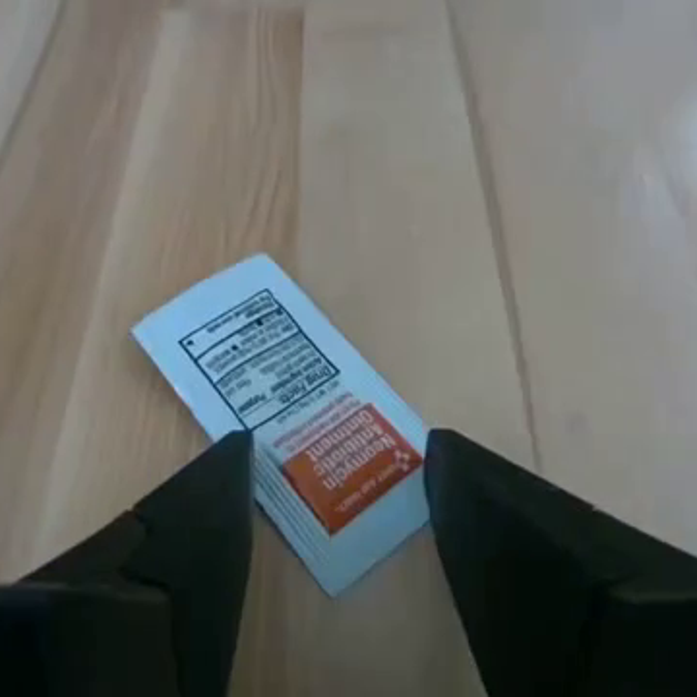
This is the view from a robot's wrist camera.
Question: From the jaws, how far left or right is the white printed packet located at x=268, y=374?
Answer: left 1.4cm

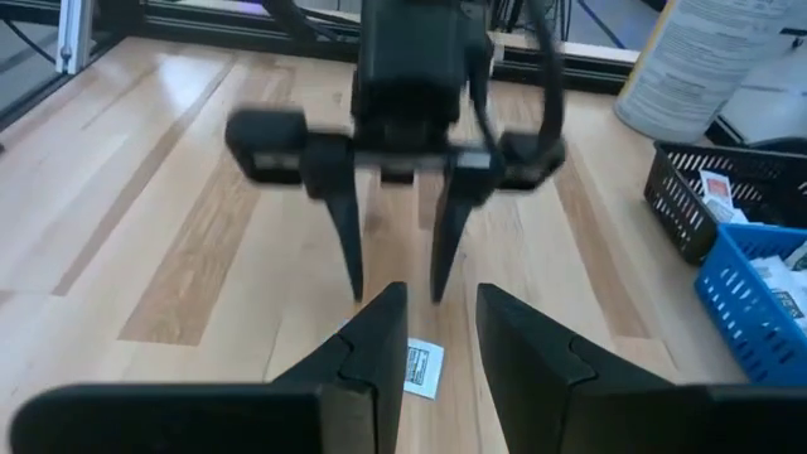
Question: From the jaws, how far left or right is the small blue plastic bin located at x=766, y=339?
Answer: right 21.0cm

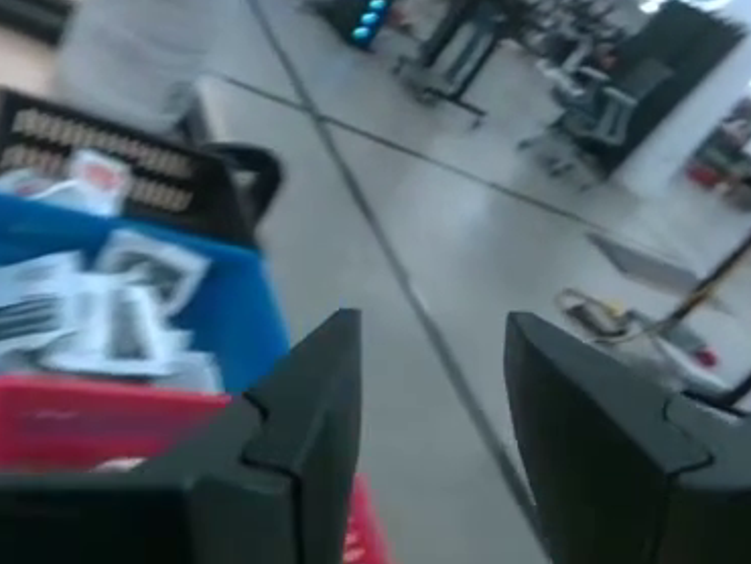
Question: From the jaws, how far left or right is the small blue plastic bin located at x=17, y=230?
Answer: left 18.0cm

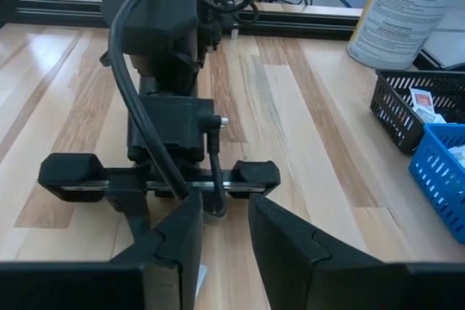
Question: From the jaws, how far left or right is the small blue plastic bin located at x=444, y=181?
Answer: right 21.7cm

